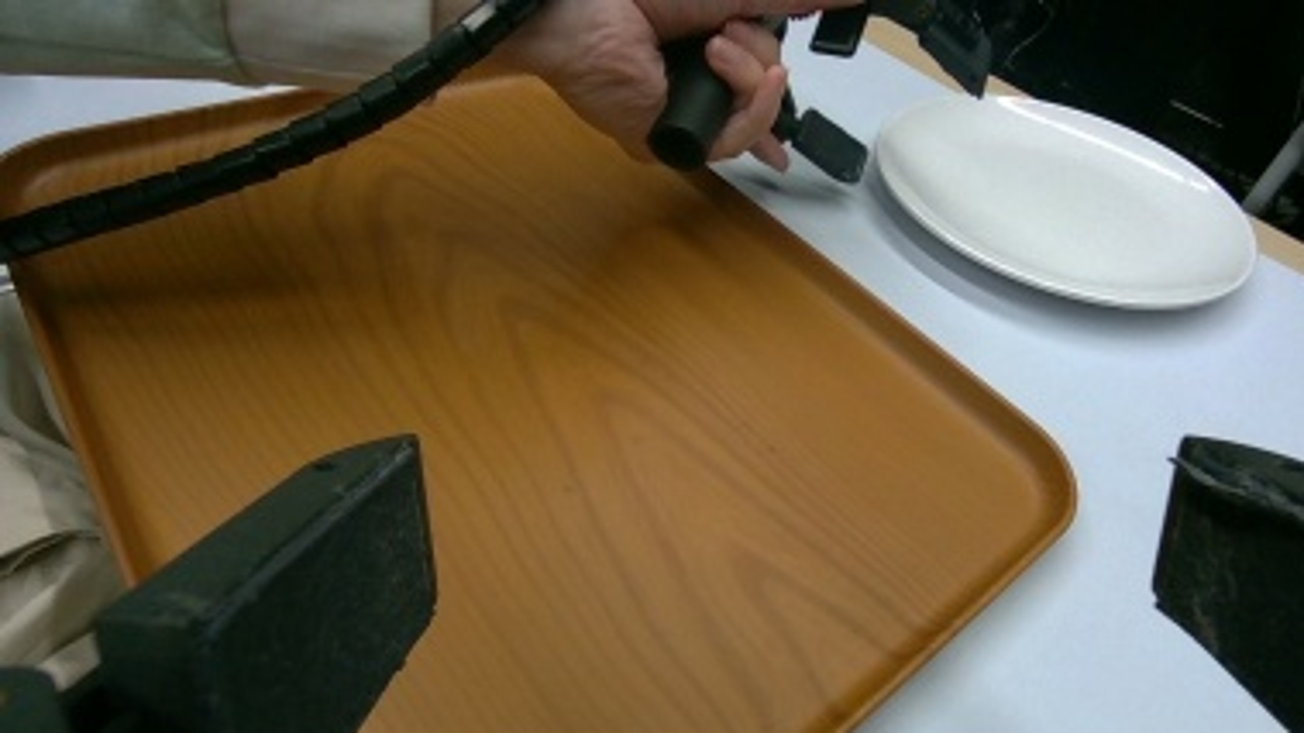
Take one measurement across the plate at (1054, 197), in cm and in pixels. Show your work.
True size ≈ 19.7 cm
Edge pixels: (883, 133), (1250, 271)
Apparent size = sqrt((1250 - 883)^2 + (271 - 133)^2) = 392 px
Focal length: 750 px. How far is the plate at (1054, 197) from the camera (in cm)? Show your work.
Distance = focal length * true size / apparent size = 750 * 19.7 / 392 = 37.7 cm
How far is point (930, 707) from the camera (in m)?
0.21
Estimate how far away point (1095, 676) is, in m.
0.23
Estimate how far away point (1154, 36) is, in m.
1.56
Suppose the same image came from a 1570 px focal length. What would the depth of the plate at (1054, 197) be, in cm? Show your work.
Distance = focal length * true size / apparent size = 1570 * 19.7 / 392 = 78.9 cm
